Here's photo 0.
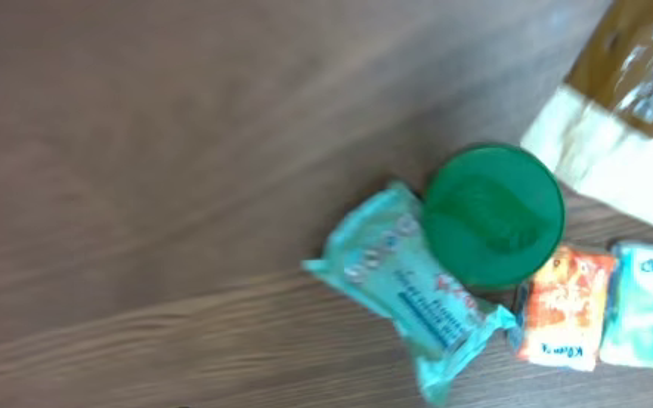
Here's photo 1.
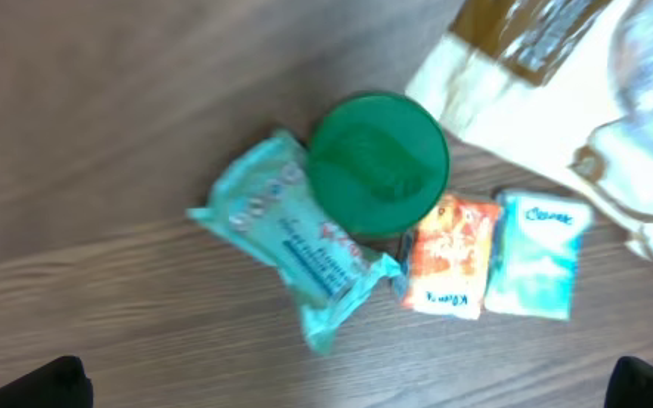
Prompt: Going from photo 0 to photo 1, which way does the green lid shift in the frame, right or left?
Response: left

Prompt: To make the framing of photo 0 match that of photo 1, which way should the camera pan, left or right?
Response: right

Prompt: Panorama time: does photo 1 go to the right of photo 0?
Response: yes

